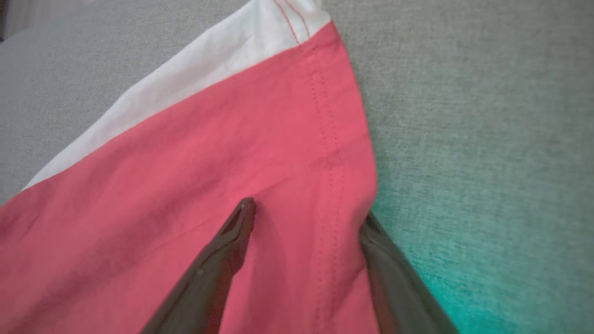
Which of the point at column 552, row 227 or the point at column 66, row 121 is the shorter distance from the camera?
The closer one is the point at column 552, row 227.
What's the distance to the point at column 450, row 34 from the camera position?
Maybe 8.0 cm.
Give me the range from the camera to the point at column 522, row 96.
Estimated at 7.1 cm.
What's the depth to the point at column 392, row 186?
Approximately 8.5 cm.
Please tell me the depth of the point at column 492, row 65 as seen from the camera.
I'd say 7.5 cm.
